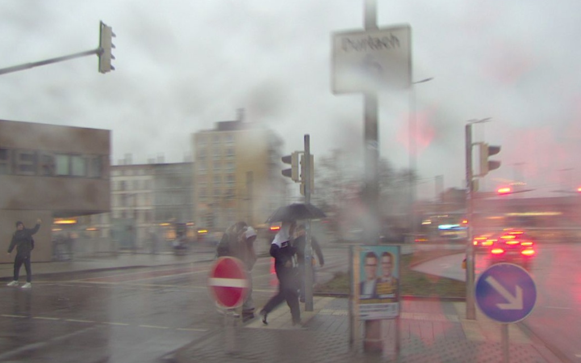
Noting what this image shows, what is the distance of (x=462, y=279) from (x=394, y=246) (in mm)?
831

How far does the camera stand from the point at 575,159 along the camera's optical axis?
588cm

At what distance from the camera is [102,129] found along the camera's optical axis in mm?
32270

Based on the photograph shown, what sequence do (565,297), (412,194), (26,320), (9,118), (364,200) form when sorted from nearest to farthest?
(565,297) < (412,194) < (364,200) < (26,320) < (9,118)

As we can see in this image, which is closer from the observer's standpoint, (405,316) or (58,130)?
(405,316)

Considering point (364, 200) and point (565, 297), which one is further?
point (364, 200)

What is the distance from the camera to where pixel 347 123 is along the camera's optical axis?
7264 millimetres

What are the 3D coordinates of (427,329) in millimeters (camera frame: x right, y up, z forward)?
(1427, -1500, 6031)

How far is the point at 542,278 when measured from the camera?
5864mm

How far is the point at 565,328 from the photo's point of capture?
569cm

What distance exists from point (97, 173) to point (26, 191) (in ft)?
14.2

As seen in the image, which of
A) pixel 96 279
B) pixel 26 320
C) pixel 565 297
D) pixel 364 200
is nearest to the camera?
pixel 565 297

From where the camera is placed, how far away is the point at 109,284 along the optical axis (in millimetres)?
6343

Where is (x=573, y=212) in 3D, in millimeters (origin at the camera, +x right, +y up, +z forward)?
(2701, -310, 5834)

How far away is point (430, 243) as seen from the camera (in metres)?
6.16

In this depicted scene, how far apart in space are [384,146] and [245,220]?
6.59 feet

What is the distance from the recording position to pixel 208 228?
6.62 m

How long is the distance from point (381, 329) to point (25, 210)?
90.8 feet

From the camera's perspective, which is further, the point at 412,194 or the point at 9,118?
the point at 9,118

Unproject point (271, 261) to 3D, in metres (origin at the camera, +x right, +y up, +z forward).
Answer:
(-0.22, -0.88, 6.42)

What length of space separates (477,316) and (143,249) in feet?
12.1

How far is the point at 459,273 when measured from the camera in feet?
19.9

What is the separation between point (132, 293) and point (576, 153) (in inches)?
190
